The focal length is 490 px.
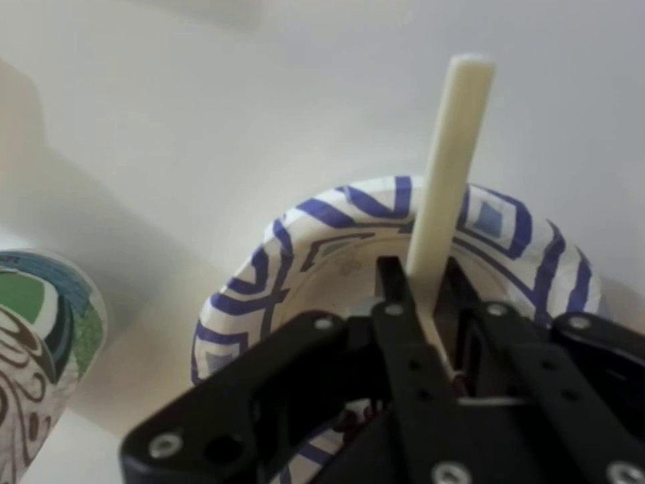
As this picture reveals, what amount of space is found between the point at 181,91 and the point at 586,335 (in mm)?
153

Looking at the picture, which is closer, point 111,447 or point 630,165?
point 630,165

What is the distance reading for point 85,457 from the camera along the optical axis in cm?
22.1

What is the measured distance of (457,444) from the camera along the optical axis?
0.243 feet

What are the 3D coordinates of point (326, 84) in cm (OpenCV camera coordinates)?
(0.1, -5.8, 18.1)

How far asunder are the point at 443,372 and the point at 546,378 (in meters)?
0.02

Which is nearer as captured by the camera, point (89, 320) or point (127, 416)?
point (89, 320)

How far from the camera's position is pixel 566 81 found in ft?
0.59

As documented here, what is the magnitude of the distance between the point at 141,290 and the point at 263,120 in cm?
8.5

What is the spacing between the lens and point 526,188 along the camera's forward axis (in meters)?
0.19

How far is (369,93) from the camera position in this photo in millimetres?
182

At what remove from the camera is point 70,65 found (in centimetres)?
18.0

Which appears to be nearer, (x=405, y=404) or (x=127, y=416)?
(x=405, y=404)

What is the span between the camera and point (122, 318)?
0.20 metres

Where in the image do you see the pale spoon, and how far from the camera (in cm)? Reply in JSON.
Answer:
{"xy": [452, 134], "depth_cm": 13.2}

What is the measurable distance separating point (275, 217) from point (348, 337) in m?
0.08

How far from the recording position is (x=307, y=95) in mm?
182

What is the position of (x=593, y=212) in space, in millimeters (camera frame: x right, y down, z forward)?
(107, -11, 193)
